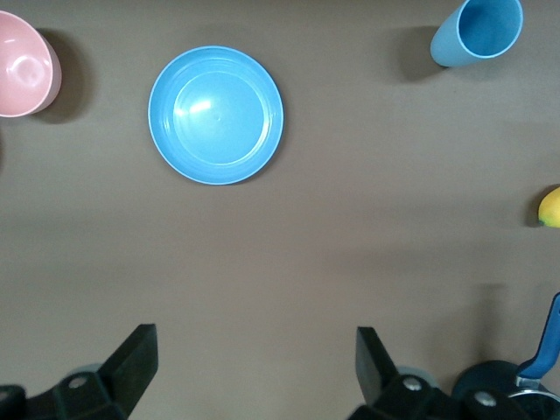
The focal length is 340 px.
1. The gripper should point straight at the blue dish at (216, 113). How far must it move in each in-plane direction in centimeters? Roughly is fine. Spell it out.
Nine centimetres left, seventeen centimetres up
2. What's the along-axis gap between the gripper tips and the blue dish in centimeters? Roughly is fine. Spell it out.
Thirty-seven centimetres
